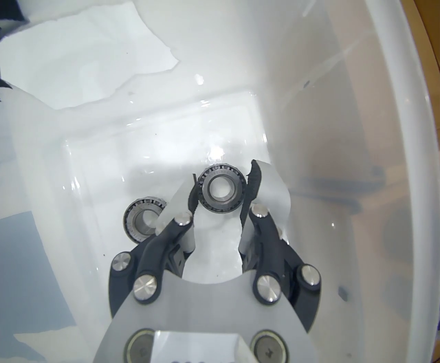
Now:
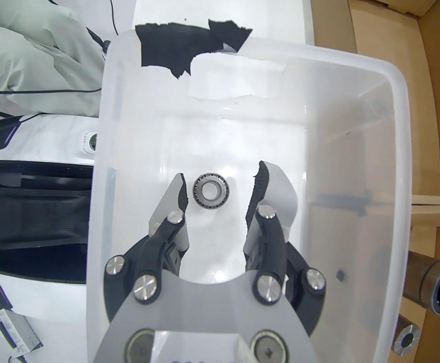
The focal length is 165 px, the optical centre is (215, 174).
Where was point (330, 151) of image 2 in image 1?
[290, 117]
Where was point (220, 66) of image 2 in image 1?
[110, 45]
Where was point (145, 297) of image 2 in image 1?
on the gripper
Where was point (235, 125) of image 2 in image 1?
[155, 122]
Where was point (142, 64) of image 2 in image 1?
out of view
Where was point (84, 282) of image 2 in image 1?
hidden
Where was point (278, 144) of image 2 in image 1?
[223, 126]
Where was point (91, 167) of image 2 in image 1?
hidden
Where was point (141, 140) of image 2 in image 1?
[46, 183]
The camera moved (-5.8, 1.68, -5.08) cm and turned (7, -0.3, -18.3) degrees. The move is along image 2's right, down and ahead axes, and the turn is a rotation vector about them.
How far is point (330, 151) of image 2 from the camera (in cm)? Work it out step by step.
Match in image 1: (290, 117)
Lens distortion: too large to triangulate
Estimated depth ~ 15.9 cm
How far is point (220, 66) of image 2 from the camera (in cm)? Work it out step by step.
Match in image 1: (110, 45)
Lens distortion: too large to triangulate
Estimated depth ~ 19.5 cm
